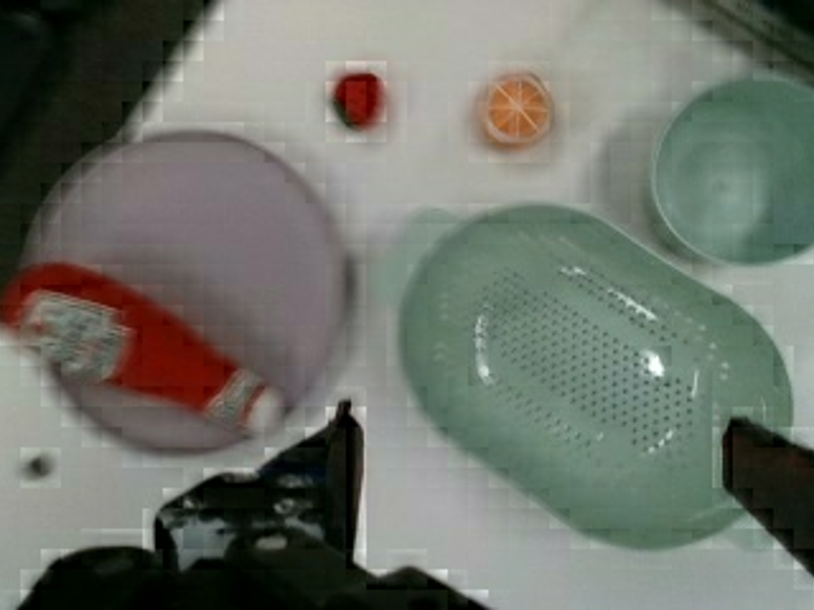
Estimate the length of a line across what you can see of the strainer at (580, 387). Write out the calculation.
True span ≈ 18.4 cm
Endpoints: (519, 487), (660, 258)
Span in the image = √((660 - 519)² + (487 - 258)²) = 269 px
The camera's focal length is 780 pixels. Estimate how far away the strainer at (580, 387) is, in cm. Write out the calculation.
Distance from the camera = focal length · true span / span in the image = 780 · 18.4 / 269 = 53.4 cm
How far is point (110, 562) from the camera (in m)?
0.096
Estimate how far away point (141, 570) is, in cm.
9.5
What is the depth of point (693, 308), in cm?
53.3
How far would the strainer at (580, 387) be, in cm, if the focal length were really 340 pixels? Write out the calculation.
Distance from the camera = focal length · true span / span in the image = 340 · 18.4 / 269 = 23.3 cm
